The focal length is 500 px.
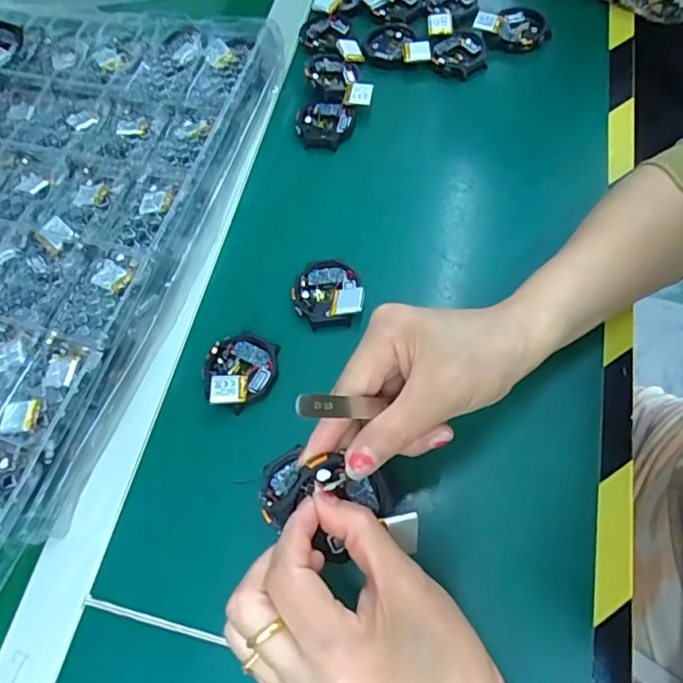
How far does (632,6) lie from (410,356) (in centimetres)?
43.7

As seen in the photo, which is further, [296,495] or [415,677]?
[296,495]

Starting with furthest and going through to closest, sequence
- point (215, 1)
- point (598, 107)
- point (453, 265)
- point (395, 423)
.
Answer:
1. point (215, 1)
2. point (598, 107)
3. point (453, 265)
4. point (395, 423)

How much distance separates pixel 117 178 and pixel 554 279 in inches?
12.94

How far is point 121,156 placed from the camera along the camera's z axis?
40.1 centimetres

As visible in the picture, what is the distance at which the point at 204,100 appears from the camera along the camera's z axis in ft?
1.326

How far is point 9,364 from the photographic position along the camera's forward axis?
337mm

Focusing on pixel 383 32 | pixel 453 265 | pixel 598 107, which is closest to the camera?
pixel 453 265

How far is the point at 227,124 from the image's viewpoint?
15.68 inches

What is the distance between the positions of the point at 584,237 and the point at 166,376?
0.931ft

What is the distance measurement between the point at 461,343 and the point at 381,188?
0.215 metres

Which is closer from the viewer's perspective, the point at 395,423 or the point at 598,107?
the point at 395,423

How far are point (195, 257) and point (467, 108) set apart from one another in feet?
0.859

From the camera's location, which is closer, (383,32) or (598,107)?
(598,107)

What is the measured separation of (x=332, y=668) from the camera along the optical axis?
174mm

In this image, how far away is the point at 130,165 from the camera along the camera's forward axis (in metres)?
0.394

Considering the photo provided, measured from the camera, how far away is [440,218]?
0.389m

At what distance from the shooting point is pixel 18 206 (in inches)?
15.72

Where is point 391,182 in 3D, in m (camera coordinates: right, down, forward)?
(0.040, -0.130, 0.409)

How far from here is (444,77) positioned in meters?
0.445

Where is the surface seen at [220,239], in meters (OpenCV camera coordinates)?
(-0.097, -0.082, 0.403)

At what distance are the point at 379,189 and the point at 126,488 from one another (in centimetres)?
28.8

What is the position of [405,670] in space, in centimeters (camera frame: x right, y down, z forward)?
(2.3, 12.0, 18.2)
